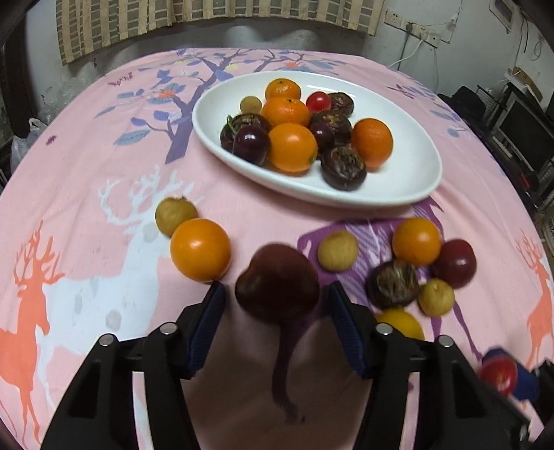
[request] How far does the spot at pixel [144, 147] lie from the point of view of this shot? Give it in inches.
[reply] 8
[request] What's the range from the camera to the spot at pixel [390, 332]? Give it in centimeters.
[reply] 7
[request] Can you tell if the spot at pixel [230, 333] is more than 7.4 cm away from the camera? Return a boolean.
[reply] true
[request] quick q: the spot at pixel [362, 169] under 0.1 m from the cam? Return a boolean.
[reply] false
